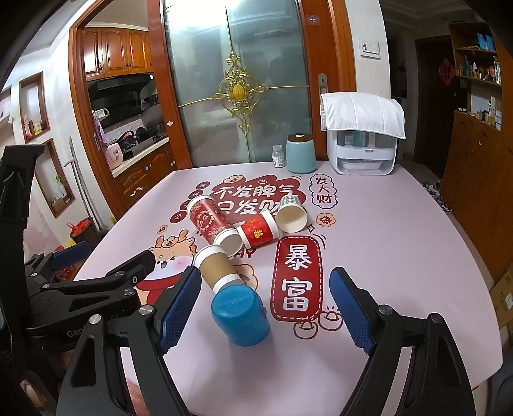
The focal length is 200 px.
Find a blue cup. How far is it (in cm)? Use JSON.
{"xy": [239, 314], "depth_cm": 21.6}
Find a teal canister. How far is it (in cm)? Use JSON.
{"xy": [300, 145], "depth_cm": 64.4}
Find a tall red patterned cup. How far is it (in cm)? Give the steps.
Pixel: (207, 217)
Opposite edges: (202, 235), (226, 217)
Apparent size = √((226 - 202)² + (235 - 217)²) = 30 px
Physical size ≈ 6.6 cm
Distance from the camera = focal length · physical size / apparent size = 200 · 6.6 / 30 = 44.0 cm
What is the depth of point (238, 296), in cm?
23.5
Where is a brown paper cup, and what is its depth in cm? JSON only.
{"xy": [212, 262], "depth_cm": 33.3}
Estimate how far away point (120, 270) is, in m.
0.104
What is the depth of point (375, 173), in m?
0.648
